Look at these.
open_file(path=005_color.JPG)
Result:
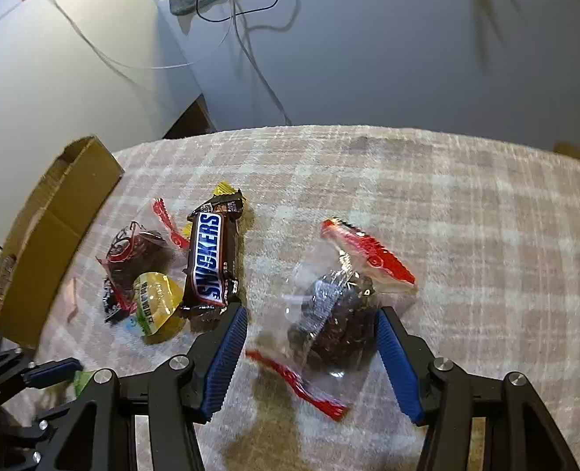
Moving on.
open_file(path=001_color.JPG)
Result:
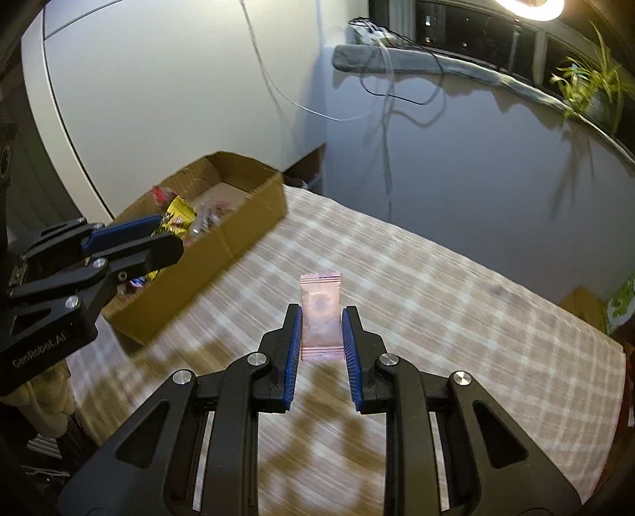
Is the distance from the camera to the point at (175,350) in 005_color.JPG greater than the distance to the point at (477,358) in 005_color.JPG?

yes

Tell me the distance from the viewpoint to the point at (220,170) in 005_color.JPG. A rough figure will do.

224mm

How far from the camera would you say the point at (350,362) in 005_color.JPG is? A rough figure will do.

114mm

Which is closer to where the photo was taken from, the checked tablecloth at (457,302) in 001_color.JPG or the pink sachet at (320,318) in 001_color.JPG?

the pink sachet

